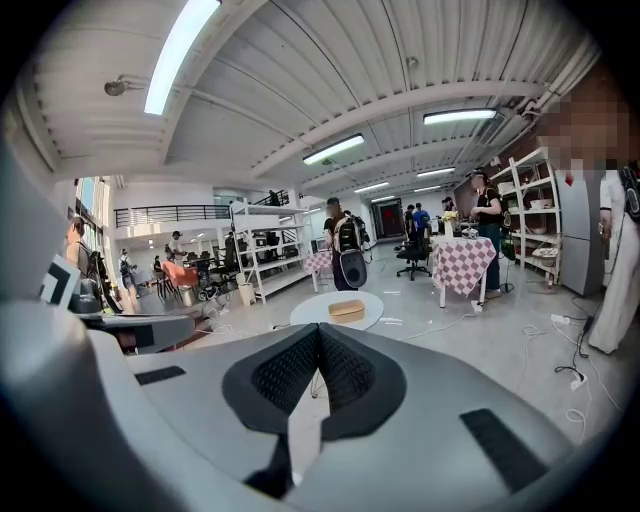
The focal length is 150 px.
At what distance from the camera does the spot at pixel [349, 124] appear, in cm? Somewhere near 185.7 cm.
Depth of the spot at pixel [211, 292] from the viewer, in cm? That's 245.9 cm.
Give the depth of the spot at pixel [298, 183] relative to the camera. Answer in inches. Roughly 180.8 in.
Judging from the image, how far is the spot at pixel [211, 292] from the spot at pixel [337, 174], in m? About 4.272 m, straight-line.
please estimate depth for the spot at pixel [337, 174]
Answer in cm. Depth: 406.1 cm.
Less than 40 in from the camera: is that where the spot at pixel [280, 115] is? no
